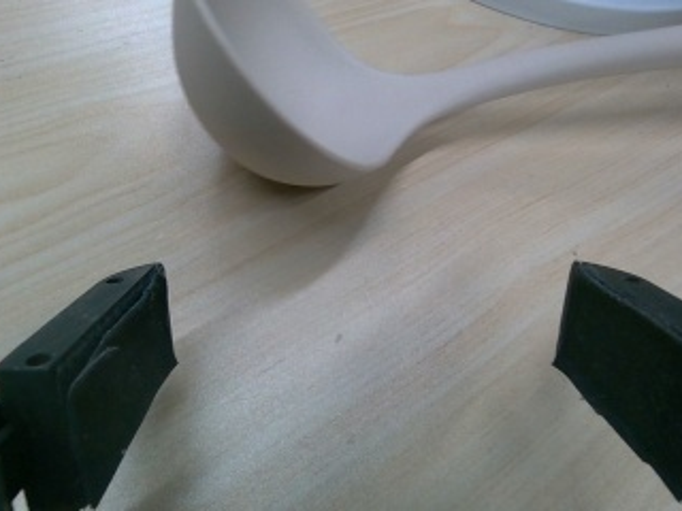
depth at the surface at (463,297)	129 millimetres
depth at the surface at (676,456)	68 millimetres
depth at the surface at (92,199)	129 millimetres
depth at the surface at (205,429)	102 millimetres
